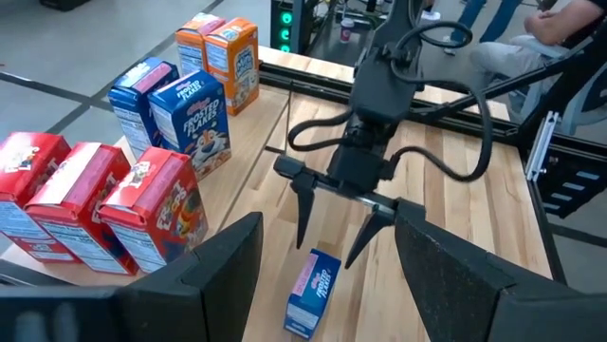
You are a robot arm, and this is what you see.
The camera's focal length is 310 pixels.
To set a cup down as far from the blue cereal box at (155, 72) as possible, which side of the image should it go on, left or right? Right.
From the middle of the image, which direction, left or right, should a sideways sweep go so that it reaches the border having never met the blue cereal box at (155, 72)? Right.
